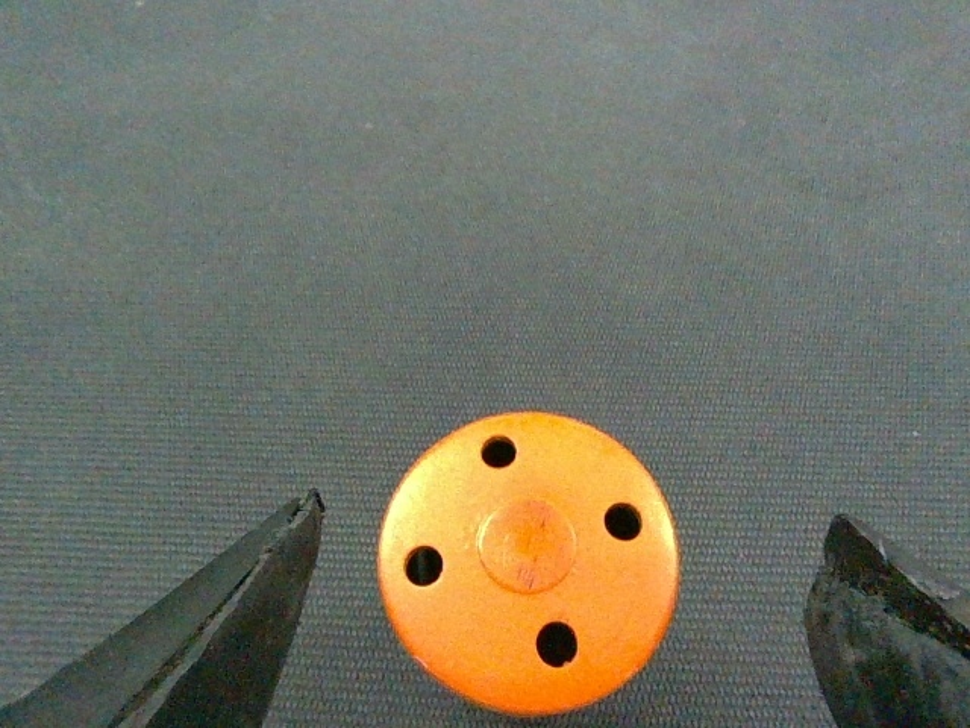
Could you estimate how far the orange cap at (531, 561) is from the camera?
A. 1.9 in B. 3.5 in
B
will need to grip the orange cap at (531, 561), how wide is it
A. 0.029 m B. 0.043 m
B
